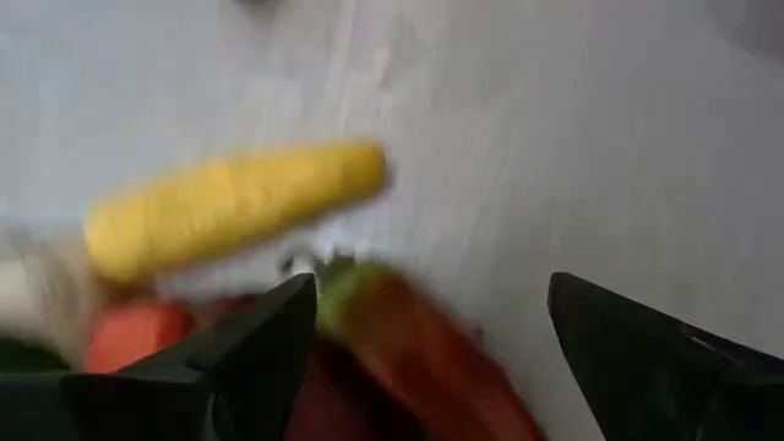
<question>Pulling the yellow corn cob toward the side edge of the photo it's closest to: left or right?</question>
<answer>Left.</answer>
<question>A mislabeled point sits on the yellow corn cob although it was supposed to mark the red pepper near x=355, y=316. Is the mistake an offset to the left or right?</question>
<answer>Left.</answer>
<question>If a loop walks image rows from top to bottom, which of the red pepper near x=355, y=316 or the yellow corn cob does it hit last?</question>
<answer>The red pepper.</answer>
